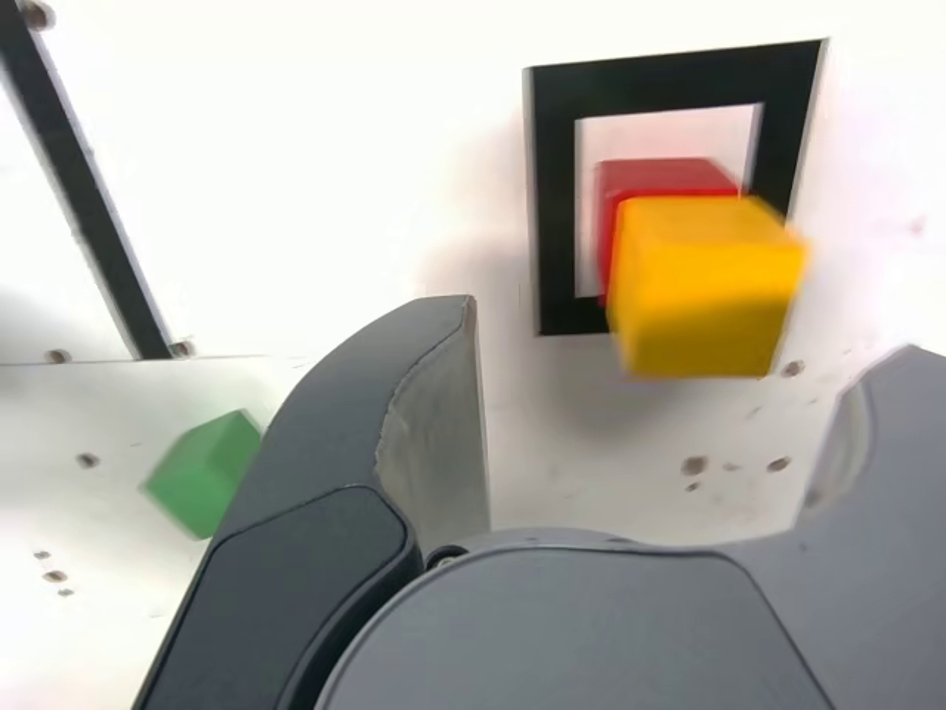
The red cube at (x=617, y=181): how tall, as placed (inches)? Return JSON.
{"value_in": 1.5}

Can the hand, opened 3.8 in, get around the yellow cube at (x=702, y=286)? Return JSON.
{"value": true}

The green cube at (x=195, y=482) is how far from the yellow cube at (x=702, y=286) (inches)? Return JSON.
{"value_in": 8.8}

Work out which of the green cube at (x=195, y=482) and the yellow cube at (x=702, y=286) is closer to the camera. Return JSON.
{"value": "yellow cube"}

